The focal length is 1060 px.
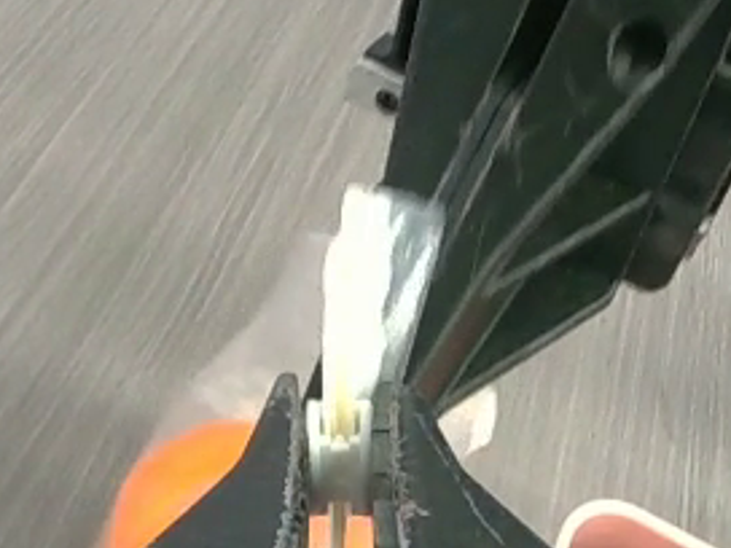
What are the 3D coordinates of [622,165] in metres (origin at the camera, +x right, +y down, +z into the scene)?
(0.046, -0.019, 0.187)

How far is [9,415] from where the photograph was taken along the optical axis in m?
0.448

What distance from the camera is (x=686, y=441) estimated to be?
0.558m

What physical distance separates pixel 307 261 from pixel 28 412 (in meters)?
0.163

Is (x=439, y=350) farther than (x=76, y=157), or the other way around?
(x=76, y=157)

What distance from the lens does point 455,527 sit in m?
0.099

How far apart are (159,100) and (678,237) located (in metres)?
0.431

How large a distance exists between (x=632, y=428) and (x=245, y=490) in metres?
0.469

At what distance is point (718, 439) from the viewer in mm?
565

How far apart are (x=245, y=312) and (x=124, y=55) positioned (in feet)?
0.591

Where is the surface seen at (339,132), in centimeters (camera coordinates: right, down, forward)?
(-1.5, -8.2, 61.4)

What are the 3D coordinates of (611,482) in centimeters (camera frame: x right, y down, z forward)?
(12.3, 10.4, 52.6)

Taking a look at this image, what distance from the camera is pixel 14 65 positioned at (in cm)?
56.6

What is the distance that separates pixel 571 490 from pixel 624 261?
0.337m

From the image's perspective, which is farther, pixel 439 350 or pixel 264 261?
pixel 264 261

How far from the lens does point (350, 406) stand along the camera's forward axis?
0.143 meters

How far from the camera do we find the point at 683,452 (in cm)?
55.2

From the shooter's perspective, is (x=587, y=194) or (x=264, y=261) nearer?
(x=587, y=194)

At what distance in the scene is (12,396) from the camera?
453mm

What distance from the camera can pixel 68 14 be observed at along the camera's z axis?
60.1 centimetres

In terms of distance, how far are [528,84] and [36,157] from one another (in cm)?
42.1
